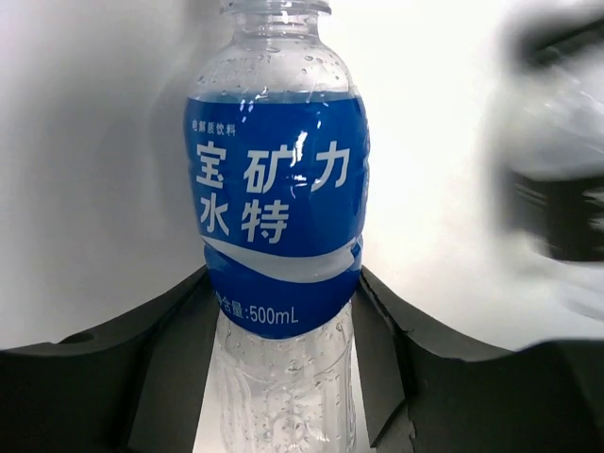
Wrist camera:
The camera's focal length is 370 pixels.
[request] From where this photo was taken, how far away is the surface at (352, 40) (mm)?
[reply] 155
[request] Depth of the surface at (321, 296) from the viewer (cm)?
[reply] 11
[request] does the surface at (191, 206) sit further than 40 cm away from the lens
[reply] Nope
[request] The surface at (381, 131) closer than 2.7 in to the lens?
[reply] Nope
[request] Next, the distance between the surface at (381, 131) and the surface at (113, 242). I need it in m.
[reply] 0.13
